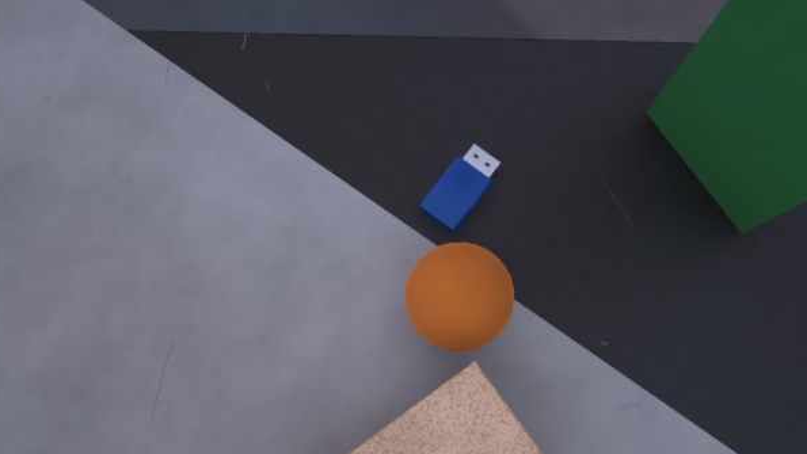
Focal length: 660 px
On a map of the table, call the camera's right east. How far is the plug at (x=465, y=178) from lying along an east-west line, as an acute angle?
52 degrees
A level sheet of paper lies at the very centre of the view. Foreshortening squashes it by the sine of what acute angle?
76 degrees
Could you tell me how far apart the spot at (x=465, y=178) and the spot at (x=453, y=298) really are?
7 centimeters
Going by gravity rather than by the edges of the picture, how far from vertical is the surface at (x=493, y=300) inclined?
53 degrees
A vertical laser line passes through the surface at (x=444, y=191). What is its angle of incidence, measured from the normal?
1 degree
